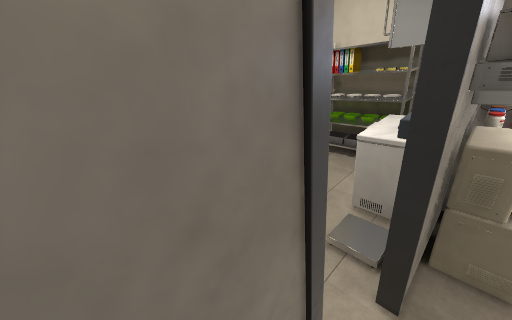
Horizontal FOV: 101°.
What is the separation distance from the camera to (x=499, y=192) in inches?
47.37

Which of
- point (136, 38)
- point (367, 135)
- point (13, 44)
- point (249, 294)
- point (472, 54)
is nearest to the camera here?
point (13, 44)

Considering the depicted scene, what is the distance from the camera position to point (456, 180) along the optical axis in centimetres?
132.9

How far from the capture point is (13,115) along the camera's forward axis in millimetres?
68

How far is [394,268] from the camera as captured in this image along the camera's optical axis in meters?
1.25

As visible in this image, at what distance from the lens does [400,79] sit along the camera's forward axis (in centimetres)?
298.0

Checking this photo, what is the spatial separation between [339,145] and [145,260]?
3732 mm

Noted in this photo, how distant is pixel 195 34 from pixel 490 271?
6.980ft

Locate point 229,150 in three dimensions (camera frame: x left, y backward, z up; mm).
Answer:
(16, -131, 6)

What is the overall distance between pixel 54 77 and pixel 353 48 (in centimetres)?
355.3

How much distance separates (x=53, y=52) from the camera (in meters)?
0.07

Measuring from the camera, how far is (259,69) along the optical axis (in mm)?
132

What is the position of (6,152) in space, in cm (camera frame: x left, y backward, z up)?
(8.1, -6.9, 0.2)

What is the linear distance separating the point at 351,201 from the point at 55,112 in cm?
271.6

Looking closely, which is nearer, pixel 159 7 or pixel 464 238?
pixel 159 7

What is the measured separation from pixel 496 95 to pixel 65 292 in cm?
213.2

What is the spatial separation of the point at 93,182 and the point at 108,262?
0.04 m

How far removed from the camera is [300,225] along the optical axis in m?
0.21

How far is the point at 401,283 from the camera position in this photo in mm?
1250

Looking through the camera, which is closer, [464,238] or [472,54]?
[472,54]

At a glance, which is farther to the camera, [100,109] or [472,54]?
[472,54]

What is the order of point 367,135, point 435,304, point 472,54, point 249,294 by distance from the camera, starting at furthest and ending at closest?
point 367,135 > point 435,304 > point 472,54 > point 249,294

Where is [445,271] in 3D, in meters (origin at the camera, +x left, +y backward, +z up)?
(-1.390, -1.559, -0.818)
